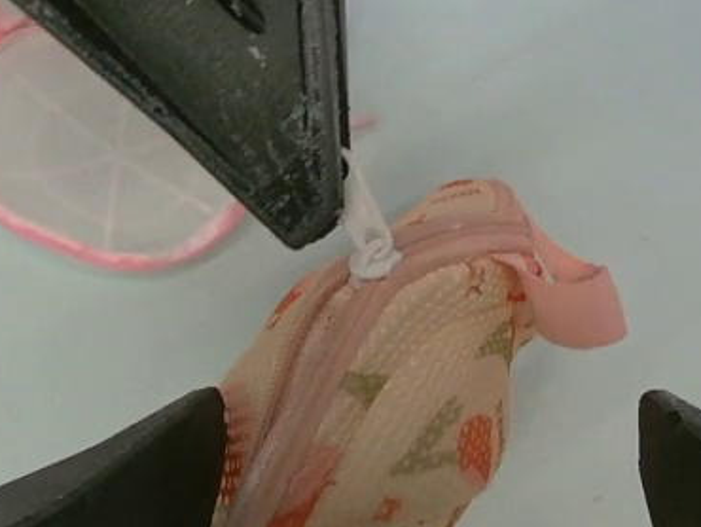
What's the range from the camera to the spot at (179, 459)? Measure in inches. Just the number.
4.9
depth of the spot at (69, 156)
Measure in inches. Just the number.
16.6
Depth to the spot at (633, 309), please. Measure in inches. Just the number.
17.5
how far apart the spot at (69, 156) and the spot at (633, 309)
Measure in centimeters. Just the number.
33.8
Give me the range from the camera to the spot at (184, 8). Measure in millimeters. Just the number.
129
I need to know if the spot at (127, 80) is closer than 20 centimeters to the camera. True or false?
true
